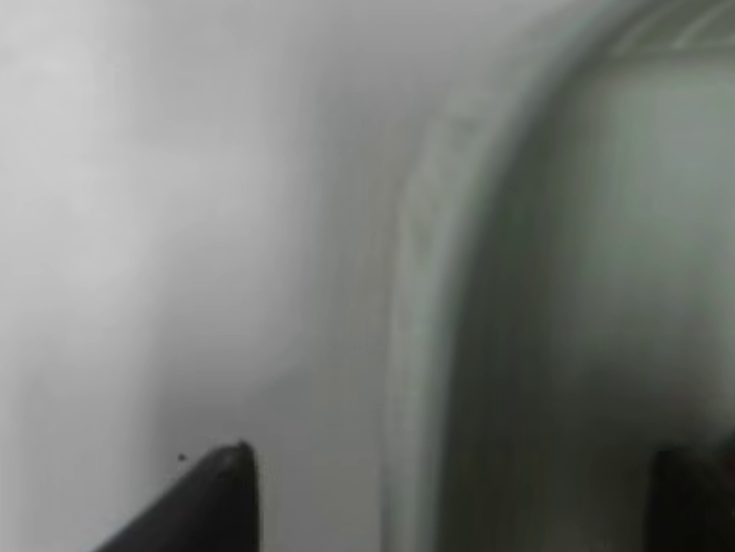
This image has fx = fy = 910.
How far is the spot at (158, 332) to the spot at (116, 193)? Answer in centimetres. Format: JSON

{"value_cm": 2.4}

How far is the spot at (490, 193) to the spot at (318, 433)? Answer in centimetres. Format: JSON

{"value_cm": 5.3}

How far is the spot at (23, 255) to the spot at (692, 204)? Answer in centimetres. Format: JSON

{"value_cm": 11.0}

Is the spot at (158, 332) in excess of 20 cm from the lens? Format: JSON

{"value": false}

